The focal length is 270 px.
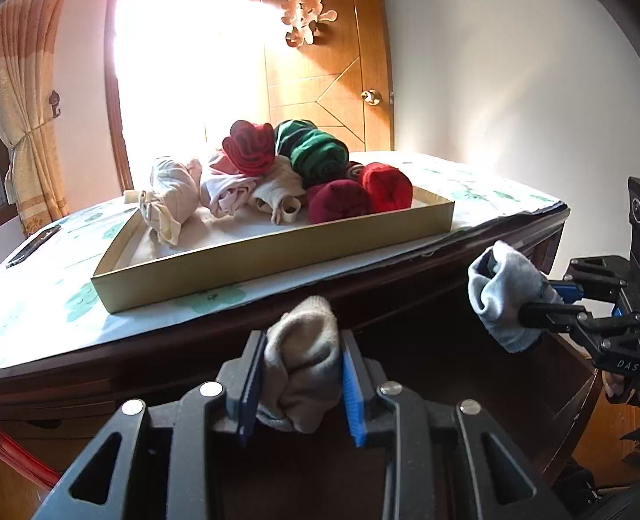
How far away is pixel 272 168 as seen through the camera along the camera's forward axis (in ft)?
0.920

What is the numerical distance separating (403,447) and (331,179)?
277 millimetres

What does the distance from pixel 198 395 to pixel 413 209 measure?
7.80 inches

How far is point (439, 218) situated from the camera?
0.226m

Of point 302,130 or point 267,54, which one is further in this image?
point 267,54

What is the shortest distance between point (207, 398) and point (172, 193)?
24.7 centimetres

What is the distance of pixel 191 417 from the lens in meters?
0.056

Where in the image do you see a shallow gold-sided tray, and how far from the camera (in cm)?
(274,261), 17.7 cm

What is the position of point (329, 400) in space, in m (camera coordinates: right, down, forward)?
(0.005, 0.058, 0.101)

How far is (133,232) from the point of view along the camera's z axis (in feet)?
0.776

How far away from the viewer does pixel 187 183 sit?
0.889 ft

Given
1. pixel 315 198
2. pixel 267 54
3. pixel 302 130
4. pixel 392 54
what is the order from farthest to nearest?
pixel 267 54
pixel 392 54
pixel 302 130
pixel 315 198

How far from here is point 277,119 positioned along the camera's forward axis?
1.212 m

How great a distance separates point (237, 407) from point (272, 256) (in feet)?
0.387

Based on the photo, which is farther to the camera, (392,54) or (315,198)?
(392,54)

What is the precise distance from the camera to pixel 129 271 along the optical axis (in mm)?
136

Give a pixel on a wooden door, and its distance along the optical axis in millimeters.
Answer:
(322, 68), 957 millimeters

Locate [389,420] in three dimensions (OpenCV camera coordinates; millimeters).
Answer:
(21, 45, 65)

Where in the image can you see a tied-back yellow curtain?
(25, 116)

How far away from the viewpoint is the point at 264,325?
0.153m
